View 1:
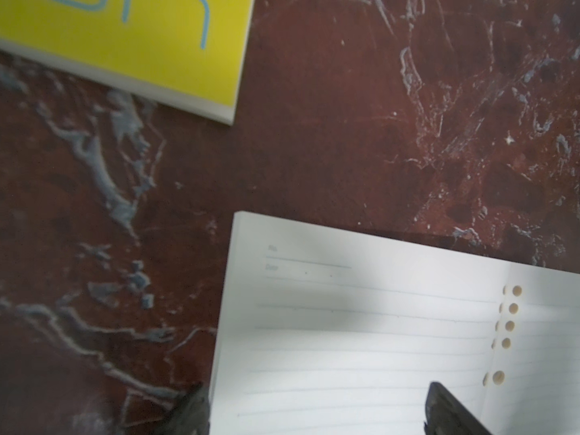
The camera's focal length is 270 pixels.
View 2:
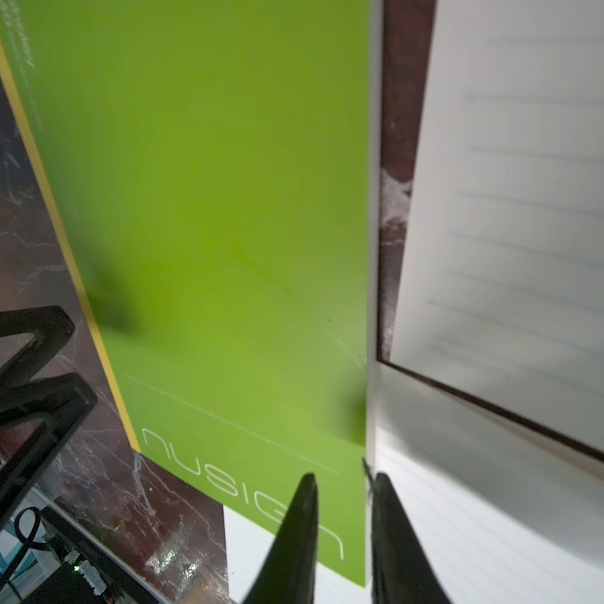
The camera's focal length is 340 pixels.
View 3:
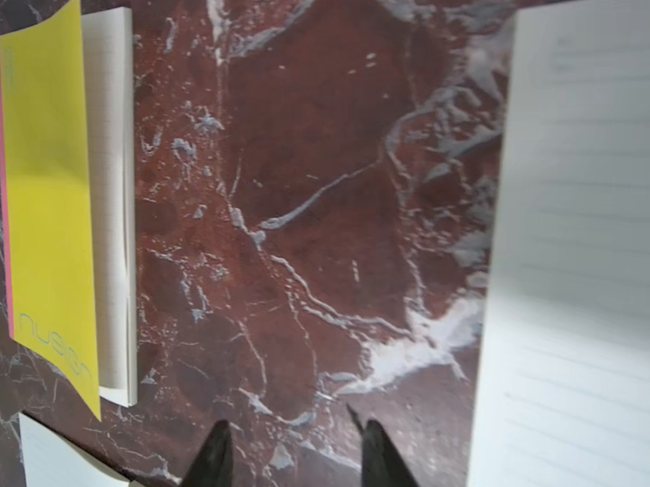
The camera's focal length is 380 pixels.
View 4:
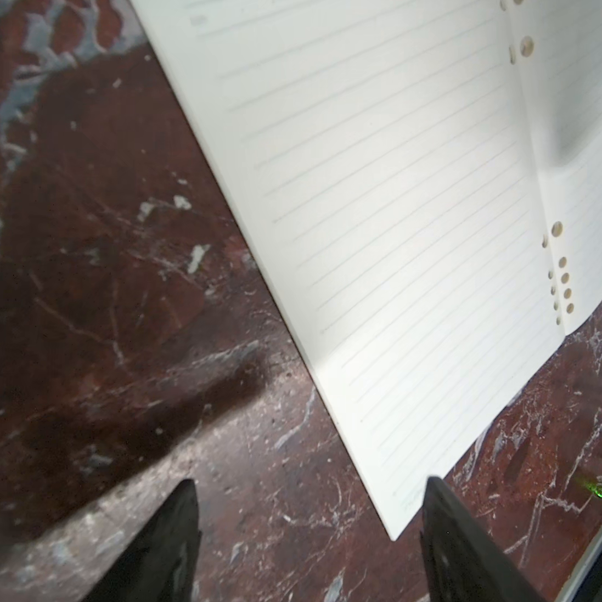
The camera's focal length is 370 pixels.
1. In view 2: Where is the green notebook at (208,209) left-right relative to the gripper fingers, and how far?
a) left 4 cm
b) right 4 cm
a
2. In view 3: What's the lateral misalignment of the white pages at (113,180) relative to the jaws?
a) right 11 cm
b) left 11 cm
b
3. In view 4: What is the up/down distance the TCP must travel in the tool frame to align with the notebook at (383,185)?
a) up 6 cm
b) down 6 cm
a
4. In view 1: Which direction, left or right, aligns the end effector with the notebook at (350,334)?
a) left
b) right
b
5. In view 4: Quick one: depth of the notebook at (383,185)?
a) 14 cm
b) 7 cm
a
